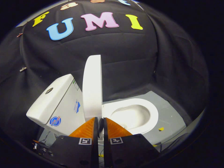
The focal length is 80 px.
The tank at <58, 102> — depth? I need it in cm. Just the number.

22.3

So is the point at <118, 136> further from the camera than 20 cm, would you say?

No

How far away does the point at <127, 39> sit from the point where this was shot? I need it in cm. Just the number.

69.9

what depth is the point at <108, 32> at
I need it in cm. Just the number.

61.5

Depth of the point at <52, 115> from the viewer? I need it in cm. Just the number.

17.2

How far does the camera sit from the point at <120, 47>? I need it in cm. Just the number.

74.0

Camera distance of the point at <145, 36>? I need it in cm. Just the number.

68.7

